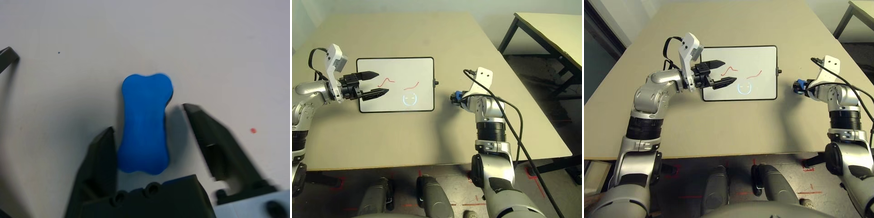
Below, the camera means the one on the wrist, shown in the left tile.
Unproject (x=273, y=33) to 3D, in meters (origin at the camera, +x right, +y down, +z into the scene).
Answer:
(0.115, -0.066, 0.155)

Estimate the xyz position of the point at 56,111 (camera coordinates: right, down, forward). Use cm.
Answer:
(-7.4, 0.2, 15.3)

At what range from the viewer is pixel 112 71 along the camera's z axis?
0.511ft

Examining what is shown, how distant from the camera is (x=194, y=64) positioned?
0.154 m

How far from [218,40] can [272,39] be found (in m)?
0.046

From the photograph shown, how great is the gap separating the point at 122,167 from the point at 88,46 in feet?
0.357

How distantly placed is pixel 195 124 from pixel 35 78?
142 millimetres

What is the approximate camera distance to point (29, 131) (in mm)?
151

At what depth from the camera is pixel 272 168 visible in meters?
0.137

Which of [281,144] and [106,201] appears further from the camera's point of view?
[281,144]

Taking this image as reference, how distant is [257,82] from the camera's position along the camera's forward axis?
0.149 metres

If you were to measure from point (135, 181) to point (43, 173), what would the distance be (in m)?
0.077

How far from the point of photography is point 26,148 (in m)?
0.149

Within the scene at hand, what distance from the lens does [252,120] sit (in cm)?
14.4

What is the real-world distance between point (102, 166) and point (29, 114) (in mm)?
101

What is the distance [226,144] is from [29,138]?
0.496ft

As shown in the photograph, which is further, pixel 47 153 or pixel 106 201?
pixel 47 153

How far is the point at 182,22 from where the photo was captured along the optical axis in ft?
0.524

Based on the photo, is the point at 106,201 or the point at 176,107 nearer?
the point at 106,201

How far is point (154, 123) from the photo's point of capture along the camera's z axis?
13.0cm

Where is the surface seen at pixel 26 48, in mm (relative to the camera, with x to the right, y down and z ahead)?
(-107, -56, 162)
